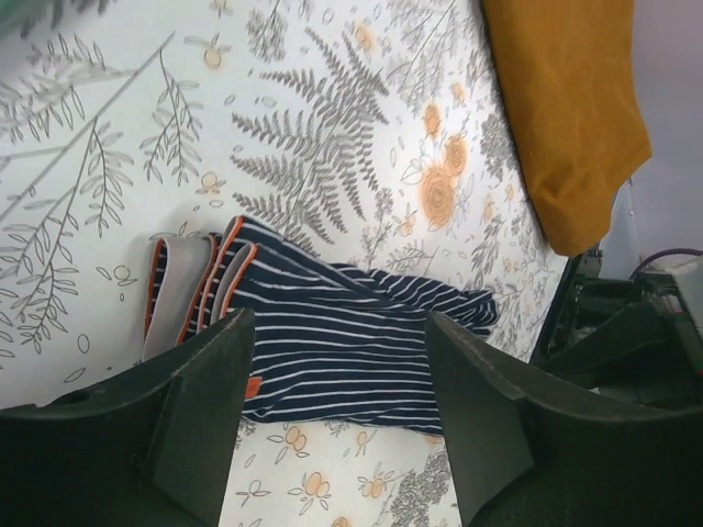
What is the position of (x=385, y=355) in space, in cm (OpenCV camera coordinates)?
(2.6, 5.4, 26.7)

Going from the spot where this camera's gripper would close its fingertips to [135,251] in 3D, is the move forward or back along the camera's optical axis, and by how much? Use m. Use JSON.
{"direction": "forward", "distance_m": 0.026}

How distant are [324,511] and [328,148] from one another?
0.701 ft

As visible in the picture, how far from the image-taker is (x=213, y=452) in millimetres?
107

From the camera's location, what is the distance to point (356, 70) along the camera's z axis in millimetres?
260

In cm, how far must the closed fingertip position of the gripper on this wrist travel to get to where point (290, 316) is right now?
6.6

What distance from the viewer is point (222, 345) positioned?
11.3 centimetres

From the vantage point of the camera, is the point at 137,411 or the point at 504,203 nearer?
the point at 137,411

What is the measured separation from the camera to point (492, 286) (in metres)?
0.390

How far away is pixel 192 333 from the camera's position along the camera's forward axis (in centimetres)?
17.8

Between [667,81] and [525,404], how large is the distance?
2.187 feet

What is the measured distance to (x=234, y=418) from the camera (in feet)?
0.414

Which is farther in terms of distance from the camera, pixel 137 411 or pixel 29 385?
pixel 29 385

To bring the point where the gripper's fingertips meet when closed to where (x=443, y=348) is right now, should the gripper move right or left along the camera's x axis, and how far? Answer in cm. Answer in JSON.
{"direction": "right", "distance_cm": 3.0}

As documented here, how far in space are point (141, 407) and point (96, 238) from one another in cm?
12.0

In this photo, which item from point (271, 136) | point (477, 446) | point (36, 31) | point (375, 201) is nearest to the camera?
point (477, 446)

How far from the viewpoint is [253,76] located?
0.691ft

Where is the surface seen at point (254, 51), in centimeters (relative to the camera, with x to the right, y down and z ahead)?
(-4.4, -10.6, 21.0)

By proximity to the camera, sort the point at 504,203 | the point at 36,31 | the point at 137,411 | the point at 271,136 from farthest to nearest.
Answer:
the point at 504,203
the point at 271,136
the point at 36,31
the point at 137,411

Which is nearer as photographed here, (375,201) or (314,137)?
(314,137)

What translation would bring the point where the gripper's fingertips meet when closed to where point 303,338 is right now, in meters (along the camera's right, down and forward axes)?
(-0.019, 0.018, 0.070)

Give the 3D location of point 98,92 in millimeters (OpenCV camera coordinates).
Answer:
(-94, -67, 164)

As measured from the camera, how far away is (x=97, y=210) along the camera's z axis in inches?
6.51

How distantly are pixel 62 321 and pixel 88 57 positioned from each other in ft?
0.327

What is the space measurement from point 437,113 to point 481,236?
0.113m

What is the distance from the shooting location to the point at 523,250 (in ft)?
1.417

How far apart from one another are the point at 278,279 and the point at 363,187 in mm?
98
